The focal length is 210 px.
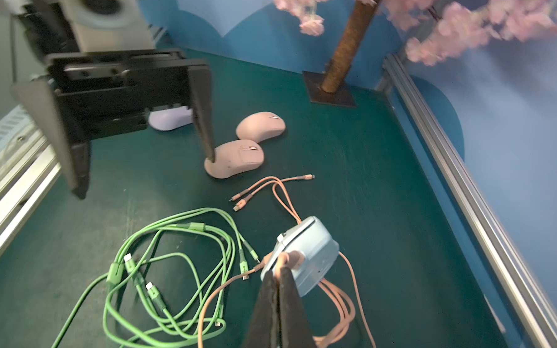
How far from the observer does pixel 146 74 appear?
0.549ft

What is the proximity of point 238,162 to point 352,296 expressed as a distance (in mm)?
280

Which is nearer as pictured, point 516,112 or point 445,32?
point 445,32

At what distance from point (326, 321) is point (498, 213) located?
39.1cm

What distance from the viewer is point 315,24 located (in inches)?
17.19

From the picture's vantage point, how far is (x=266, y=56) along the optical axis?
0.647m

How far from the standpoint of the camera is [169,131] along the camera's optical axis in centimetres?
41.6

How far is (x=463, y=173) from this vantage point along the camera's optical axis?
0.467 meters

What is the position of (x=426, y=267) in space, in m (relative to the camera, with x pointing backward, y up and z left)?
(-0.409, -0.164, -0.278)

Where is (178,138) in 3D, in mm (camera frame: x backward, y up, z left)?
(-412, 67, 203)

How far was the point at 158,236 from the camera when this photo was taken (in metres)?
0.308

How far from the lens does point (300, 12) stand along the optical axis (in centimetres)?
42.3

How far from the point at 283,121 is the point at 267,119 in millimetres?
73

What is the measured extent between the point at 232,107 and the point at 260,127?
0.382 ft

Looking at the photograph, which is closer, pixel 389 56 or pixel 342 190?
pixel 342 190

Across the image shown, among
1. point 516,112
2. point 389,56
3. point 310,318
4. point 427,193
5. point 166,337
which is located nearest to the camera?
point 166,337

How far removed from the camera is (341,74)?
1.884 ft
